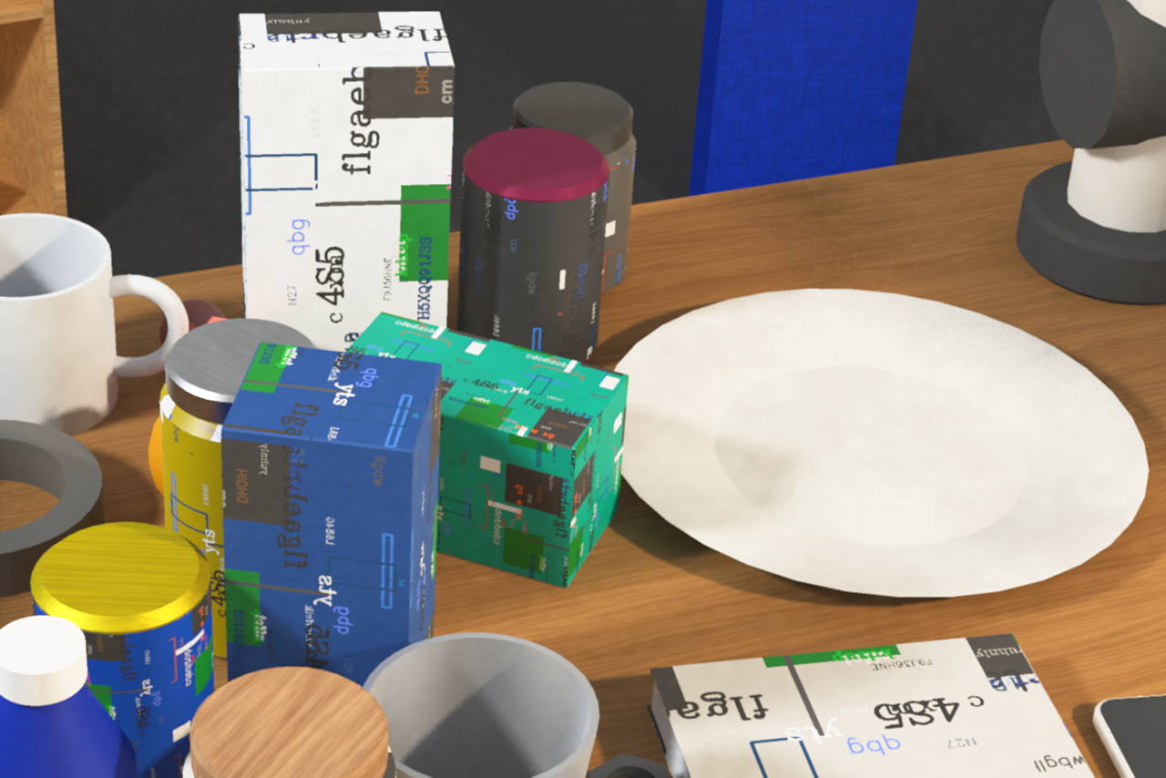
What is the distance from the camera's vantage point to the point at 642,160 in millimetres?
3033

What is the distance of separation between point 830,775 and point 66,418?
42.7cm

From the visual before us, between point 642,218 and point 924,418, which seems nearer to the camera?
point 924,418

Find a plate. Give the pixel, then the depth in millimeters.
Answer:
[878, 443], 1230 millimeters

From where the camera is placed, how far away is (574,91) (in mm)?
1318

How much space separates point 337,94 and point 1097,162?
0.445 metres

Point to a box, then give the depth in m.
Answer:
[330,510], 0.909 m

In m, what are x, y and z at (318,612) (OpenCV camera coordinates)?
(-0.100, 0.085, 0.935)

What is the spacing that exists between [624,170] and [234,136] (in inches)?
70.51

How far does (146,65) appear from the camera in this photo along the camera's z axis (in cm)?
317.4

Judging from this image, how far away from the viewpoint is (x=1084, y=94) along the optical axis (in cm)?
132.7

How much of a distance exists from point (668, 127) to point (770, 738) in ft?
7.064

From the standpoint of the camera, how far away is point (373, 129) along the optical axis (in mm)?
1168

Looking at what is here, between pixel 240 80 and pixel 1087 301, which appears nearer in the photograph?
pixel 240 80

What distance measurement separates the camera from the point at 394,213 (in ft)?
3.919

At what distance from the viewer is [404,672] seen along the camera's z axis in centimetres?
91.9

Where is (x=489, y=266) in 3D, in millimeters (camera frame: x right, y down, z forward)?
(-47, -61, 1236)

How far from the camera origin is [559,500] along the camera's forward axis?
1099 millimetres
